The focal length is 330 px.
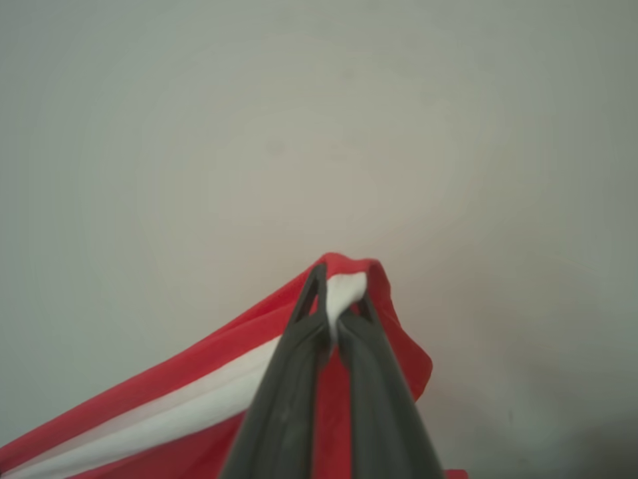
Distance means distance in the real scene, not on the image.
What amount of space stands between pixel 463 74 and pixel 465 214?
0.138 metres

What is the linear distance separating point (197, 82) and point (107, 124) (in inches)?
4.80

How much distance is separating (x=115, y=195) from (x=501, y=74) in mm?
451

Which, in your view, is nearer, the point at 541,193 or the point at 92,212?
the point at 541,193

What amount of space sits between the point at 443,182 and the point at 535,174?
3.65 inches

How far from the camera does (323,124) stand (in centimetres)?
36.2

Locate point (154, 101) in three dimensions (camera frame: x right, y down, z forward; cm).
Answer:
(-18.3, -15.4, 39.2)

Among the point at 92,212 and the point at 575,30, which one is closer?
the point at 575,30

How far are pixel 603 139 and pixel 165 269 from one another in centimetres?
51.8

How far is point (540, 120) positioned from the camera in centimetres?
31.4

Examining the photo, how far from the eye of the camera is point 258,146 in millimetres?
381

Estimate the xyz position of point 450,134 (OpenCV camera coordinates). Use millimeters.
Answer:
(135, -107, 334)

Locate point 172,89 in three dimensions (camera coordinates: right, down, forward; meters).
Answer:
(-0.161, -0.165, 0.387)

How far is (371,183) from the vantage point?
1.192 ft

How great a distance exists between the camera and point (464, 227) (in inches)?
13.84

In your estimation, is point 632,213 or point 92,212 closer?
point 632,213

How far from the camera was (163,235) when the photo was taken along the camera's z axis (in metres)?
0.427

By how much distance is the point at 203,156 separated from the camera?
39.6 cm

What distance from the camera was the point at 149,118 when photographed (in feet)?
1.303

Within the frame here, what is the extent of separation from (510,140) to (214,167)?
32.2 centimetres

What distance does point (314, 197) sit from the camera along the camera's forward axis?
1.249 ft
